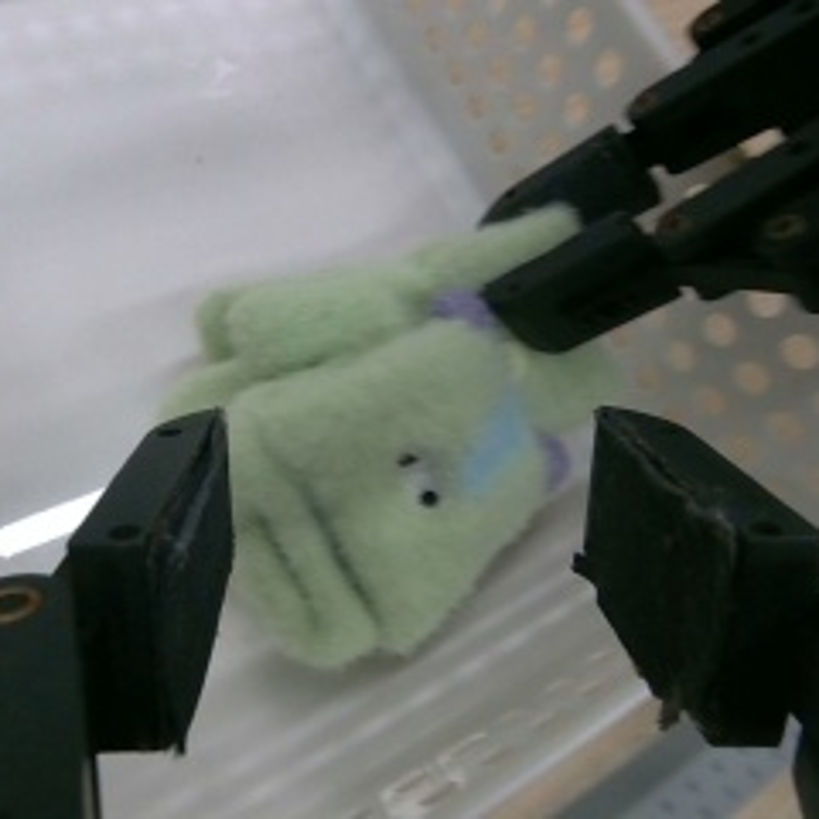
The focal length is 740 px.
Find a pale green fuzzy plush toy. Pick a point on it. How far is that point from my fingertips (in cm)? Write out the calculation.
Where the fingertips would meet: pixel (418, 459), depth: about 11.4 cm
Pale green fuzzy plush toy: pixel (397, 414), depth: about 15.8 cm
Forward = object depth - fingertip depth = 15.8 - 11.4 = 4.4 cm
Right of the fingertips: about -0.1 cm
Down from the fingertips: about -0.7 cm
Distance = sqrt(forward^2 + right^2 + down^2) = sqrt(4.4^2 + (-0.1)^2 + (-0.7)^2) = 4.5 cm
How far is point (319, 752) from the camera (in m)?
0.18
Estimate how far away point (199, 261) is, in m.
0.22
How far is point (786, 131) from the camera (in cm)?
16.7
